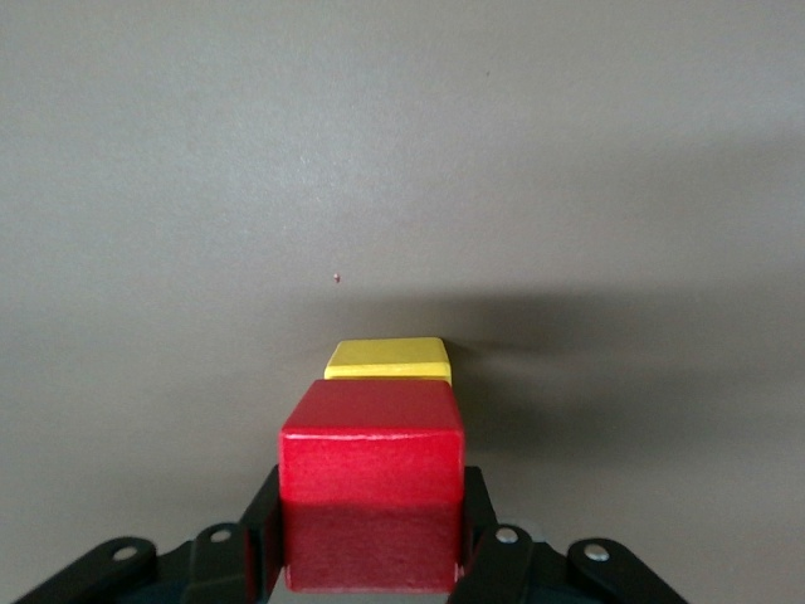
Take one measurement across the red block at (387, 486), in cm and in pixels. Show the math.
True size ≈ 5.1 cm
Edges: (281, 486), (463, 486)
Apparent size = 463 − 281 = 182 px
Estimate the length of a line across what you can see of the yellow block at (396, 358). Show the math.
True size ≈ 5.0 cm
Edges: (332, 356), (448, 360)
Apparent size = √((448 − 332)² + (360 − 356)²) = 116 px
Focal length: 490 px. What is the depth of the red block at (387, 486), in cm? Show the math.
Depth = focal length × true size ÷ apparent size = 490 × 5.1 ÷ 182 = 13.7 cm
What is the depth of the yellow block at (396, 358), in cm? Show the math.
Depth = focal length × true size ÷ apparent size = 490 × 5.0 ÷ 116 = 21.1 cm
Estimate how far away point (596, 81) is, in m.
0.218
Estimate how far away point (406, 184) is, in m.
0.224
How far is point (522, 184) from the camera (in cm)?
22.5
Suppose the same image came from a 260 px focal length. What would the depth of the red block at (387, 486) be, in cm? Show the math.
Depth = focal length × true size ÷ apparent size = 260 × 5.1 ÷ 182 = 7.3 cm
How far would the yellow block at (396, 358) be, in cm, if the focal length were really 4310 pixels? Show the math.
Depth = focal length × true size ÷ apparent size = 4310 × 5.0 ÷ 116 = 185.8 cm
